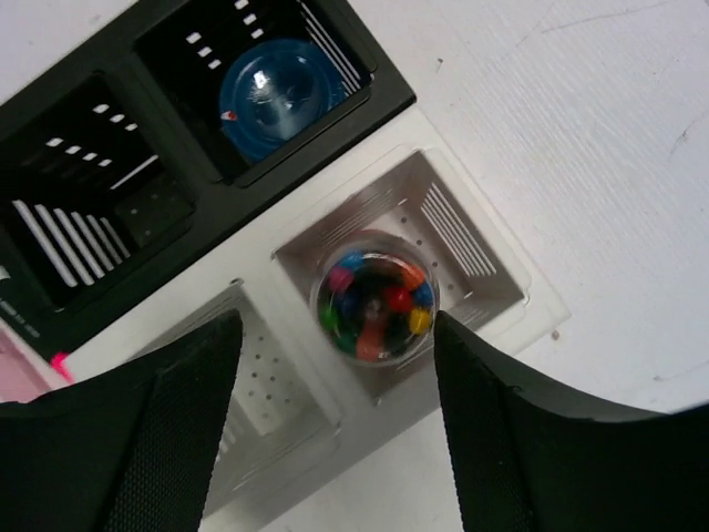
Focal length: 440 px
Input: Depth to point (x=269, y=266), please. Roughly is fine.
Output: Around 18 cm
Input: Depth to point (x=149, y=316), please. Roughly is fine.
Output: Around 18 cm
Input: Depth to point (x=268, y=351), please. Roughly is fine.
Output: Around 29 cm
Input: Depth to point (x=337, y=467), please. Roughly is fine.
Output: Around 18 cm
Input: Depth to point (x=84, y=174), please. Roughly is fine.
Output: Around 24 cm
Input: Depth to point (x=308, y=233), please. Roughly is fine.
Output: Around 18 cm
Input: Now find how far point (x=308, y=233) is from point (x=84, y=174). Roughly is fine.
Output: Around 15 cm
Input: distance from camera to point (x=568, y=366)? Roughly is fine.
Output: Around 30 cm
